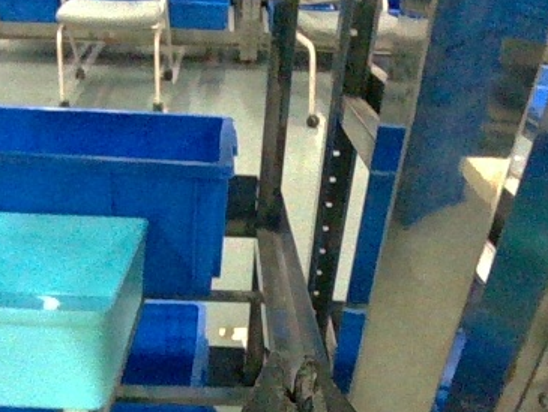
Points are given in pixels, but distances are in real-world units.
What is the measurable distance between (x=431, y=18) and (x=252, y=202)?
2.777 ft

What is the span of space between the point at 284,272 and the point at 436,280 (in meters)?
0.527

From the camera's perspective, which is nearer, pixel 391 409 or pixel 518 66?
pixel 518 66

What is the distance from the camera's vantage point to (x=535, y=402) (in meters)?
0.303

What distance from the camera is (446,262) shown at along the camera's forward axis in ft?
0.761

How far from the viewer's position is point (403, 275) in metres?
0.233

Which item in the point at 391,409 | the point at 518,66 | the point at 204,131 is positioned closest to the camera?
the point at 518,66

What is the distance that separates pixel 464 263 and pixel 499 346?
0.093 meters

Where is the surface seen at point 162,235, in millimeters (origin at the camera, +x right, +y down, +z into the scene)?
(-134, 36, 722)

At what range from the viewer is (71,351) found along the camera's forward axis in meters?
0.478

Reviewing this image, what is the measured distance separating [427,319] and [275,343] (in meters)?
0.409

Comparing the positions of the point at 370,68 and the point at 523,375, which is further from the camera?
the point at 370,68

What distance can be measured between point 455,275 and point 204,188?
0.492 metres

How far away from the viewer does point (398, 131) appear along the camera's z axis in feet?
0.719

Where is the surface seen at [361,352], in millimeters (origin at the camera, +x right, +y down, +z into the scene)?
(36, 62, 254)

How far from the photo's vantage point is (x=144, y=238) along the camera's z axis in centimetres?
66.4

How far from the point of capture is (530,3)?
189 millimetres

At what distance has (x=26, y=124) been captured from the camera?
992 mm

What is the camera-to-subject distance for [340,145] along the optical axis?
95.1 centimetres

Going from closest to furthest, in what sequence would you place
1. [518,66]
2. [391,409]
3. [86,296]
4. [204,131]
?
[518,66] < [391,409] < [86,296] < [204,131]

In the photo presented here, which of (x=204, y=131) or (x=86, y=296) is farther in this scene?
(x=204, y=131)

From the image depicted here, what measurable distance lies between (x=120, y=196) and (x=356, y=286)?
1.637ft

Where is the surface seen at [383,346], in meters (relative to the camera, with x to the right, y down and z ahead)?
(0.045, 0.058, 0.250)
